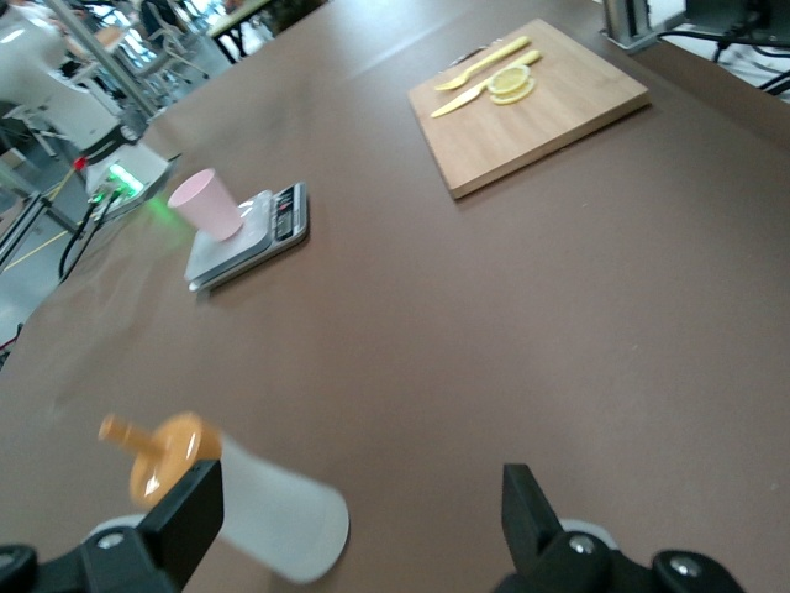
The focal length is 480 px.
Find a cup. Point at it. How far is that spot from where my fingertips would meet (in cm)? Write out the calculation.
Where the fingertips would meet: at (366, 472), depth ≈ 16.4 cm
Cup: at (207, 204), depth ≈ 66.0 cm
Ahead = object depth - fingertip depth = 66.0 - 16.4 = 49.6 cm
Right of the fingertips ≈ -25.3 cm
Down from the fingertips ≈ -19.0 cm
Distance = √(ahead² + right² + down²) = √(49.6² + (-25.3)² + (-19.0)²) = 58.8 cm
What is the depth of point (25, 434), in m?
0.692
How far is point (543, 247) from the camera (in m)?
0.461
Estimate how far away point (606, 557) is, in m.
0.100
